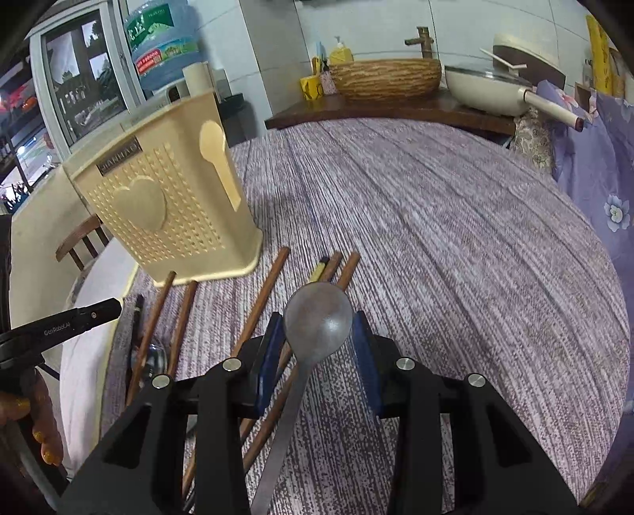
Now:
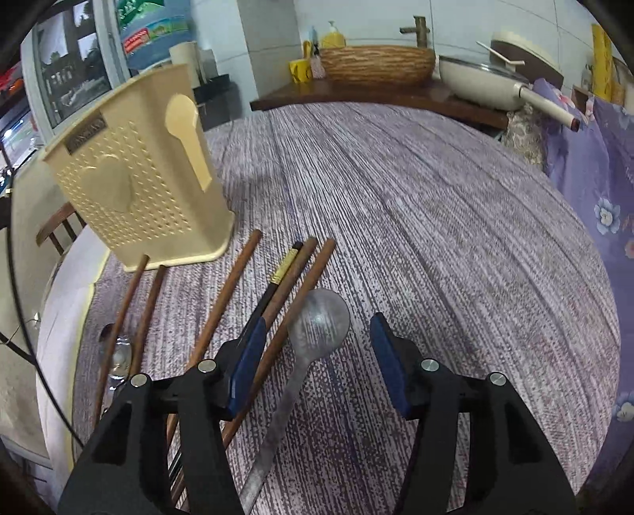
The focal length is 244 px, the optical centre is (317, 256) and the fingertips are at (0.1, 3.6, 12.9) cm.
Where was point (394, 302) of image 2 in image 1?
[415, 308]
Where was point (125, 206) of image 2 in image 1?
[159, 225]
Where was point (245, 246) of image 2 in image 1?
[274, 261]
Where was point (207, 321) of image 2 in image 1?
[242, 331]
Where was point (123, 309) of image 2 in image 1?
[152, 321]
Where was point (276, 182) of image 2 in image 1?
[299, 200]
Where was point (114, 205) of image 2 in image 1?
[147, 224]
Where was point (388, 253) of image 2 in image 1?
[408, 264]
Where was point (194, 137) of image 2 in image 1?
[224, 160]
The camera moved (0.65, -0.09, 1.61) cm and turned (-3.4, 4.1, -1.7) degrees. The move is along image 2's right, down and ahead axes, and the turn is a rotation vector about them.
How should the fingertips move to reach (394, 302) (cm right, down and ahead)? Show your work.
Match in image 1: (415, 308)
Lens distortion: small
With the camera's turn undone = (415, 308) rotated by (3.4, -4.1, 1.7) degrees = (393, 294)
Shift in y = 294 - 302 = -8 px, too small to triangulate
Estimated depth ≈ 14.7 cm
Right of the camera ≈ 4.9 cm
Down from the camera ≈ 2.9 cm
From the fingertips = (right, down, depth) - fingertips = (4.9, 2.9, 14.7) - (0.1, 3.6, 12.9) = (4.8, -0.7, 1.8) cm
Is that point where the fingertips would close? no
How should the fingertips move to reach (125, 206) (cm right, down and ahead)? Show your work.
Match in image 1: (159, 225)
Lens distortion: too large to triangulate
Estimated depth ≈ 14.0 cm
Right of the camera ≈ -14.6 cm
Down from the camera ≈ -3.7 cm
From the fingertips = (right, down, depth) - fingertips = (-14.6, -3.7, 14.0) - (0.1, 3.6, 12.9) = (-14.7, -7.3, 1.1) cm
Is that point where the fingertips would close? no
